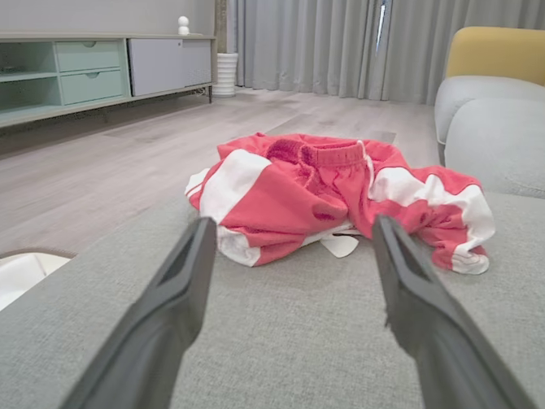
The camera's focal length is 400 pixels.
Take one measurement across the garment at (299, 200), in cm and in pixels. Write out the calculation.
Physical span ≈ 25.6 cm
Endpoints: (188, 196), (488, 207)
Span in the image = √((488 − 188)² + (207 − 196)²) = 300 px
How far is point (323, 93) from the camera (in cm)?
386.9
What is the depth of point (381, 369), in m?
0.233
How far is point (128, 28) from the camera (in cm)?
261.2
